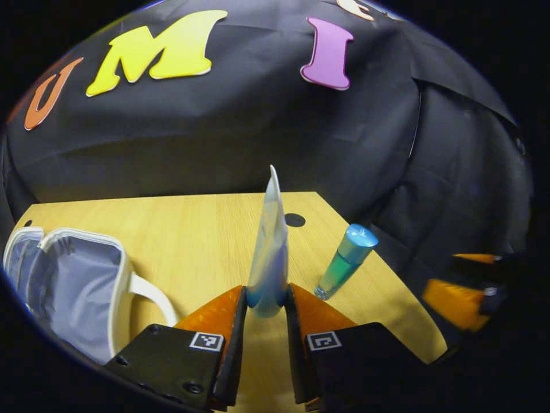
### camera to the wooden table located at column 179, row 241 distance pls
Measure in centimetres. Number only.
30.9

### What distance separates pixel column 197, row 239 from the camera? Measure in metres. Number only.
0.323

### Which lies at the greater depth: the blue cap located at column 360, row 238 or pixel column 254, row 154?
pixel column 254, row 154

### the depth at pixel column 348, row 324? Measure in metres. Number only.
0.074

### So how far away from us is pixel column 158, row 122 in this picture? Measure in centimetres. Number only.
31.1

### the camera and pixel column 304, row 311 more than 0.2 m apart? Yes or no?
No.

